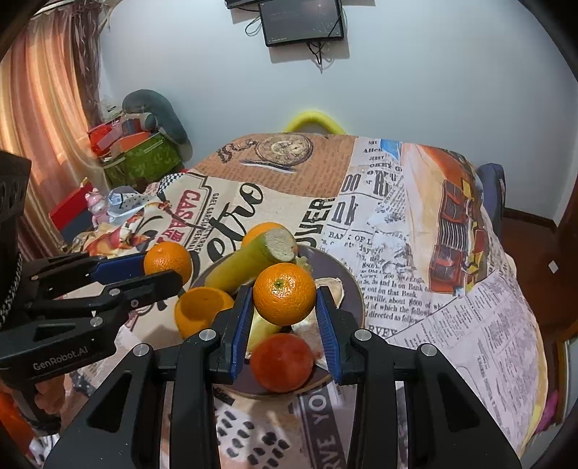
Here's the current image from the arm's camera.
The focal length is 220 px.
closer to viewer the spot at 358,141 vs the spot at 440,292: The spot at 440,292
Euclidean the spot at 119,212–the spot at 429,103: 57.1 inches
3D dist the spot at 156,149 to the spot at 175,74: 21.5 inches
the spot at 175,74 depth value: 41.4 inches
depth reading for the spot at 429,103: 31.8 inches
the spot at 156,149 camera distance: 49.4 inches
